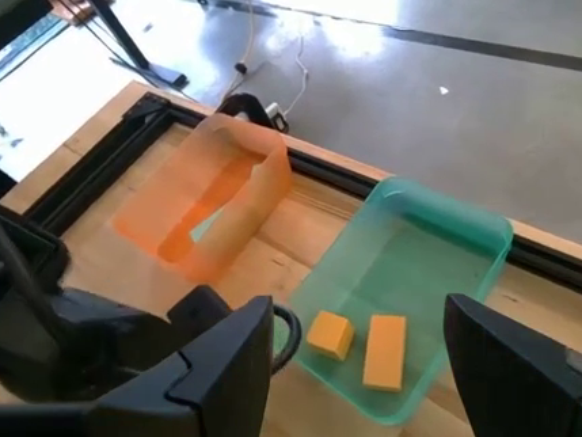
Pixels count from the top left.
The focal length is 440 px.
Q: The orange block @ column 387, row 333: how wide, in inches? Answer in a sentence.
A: The orange block @ column 387, row 333 is roughly 1.2 in across.
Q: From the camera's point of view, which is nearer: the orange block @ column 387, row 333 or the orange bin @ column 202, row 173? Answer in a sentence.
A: In this photo, of the orange block @ column 387, row 333 and the orange bin @ column 202, row 173, the one closer to the camera is the orange block.
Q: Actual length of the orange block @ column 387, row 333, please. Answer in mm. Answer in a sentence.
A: Taking its longest dimension, the orange block @ column 387, row 333 measures about 63 mm.
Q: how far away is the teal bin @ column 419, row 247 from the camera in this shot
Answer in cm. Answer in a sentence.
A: The z-distance from the camera to the teal bin @ column 419, row 247 is 43.2 cm.
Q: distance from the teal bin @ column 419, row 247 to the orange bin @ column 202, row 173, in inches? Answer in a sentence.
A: Between the teal bin @ column 419, row 247 and the orange bin @ column 202, row 173, the distance is 11.7 in.
